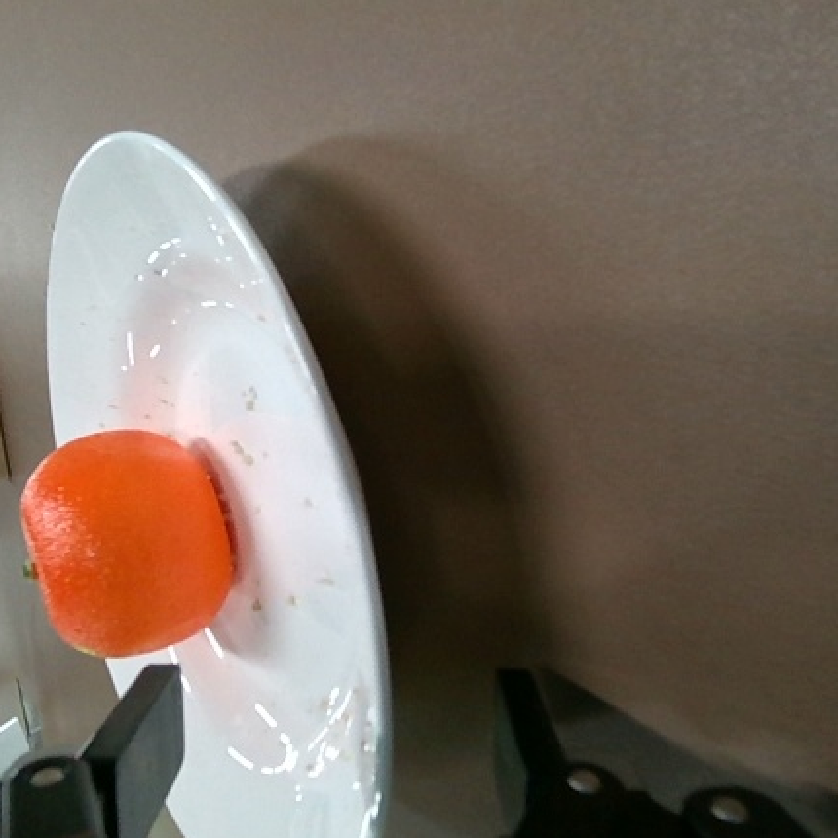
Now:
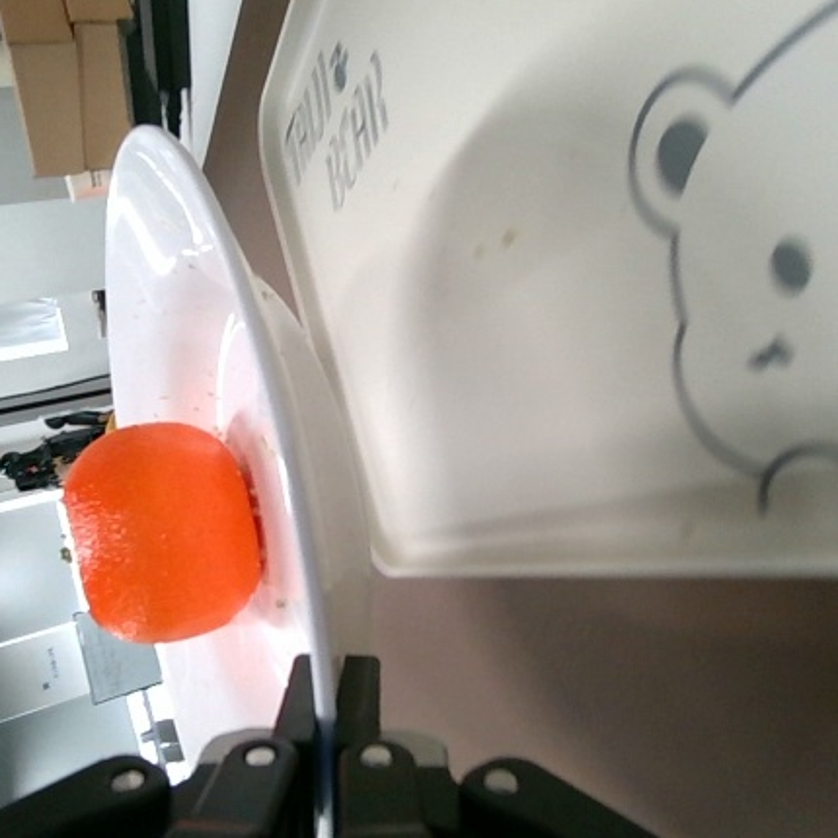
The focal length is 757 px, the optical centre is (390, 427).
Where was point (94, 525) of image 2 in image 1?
moved
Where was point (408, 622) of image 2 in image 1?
[23, 32]
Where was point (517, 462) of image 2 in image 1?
out of view
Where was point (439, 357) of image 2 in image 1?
out of view
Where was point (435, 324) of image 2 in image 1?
out of view
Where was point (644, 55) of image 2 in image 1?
out of view
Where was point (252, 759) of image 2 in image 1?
on the gripper
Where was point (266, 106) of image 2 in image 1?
out of view
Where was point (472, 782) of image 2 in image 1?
on the gripper
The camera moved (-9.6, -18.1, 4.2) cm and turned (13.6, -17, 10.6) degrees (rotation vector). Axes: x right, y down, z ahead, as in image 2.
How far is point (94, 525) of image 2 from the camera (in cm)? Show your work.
In image 1: it moved, so can't triangulate
Depth ≈ 21.6 cm
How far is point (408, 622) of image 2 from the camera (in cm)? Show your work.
In image 1: (23, 32)
Lens distortion: small
With the camera's turn undone = (23, 32) rotated by (-13.6, 17, -10.6) degrees = (249, 306)
Disparity in y = 306 − 622 = -316 px
Pixels from centre = 306 − 427 = -121 px
Depth = (focal length × move down − pixels from centre × move ahead) ÷ disparity = (757 × (-18.1) − (-121) × 4.2) ÷ (-316) = (-13701.7 − (-508.2)) ÷ (-316) = -13193.5 ÷ (-316) = 41.8 cm
